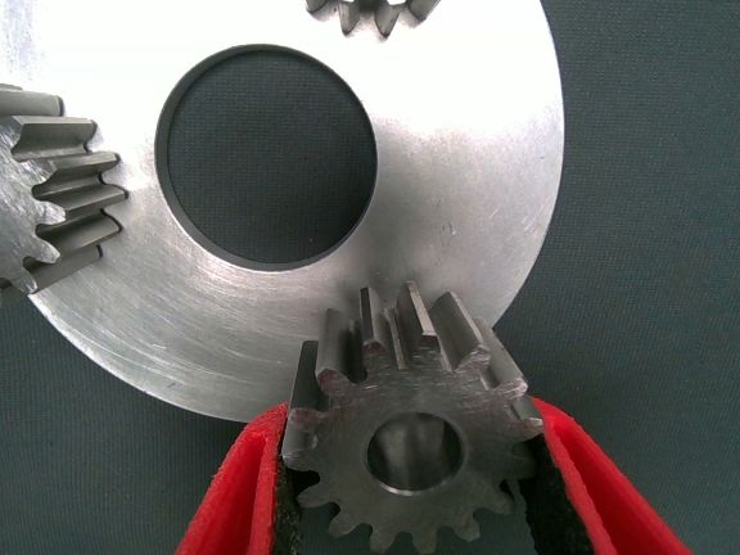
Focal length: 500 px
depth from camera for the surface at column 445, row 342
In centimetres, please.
That's 8.2 cm.
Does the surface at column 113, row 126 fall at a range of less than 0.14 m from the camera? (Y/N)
Y
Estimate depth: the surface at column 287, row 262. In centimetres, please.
I'd say 12.3 cm.
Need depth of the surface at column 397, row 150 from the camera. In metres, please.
The surface at column 397, row 150 sits about 0.112 m away.
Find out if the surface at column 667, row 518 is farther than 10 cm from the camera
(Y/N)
Y
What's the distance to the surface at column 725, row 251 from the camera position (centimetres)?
13.1 cm.
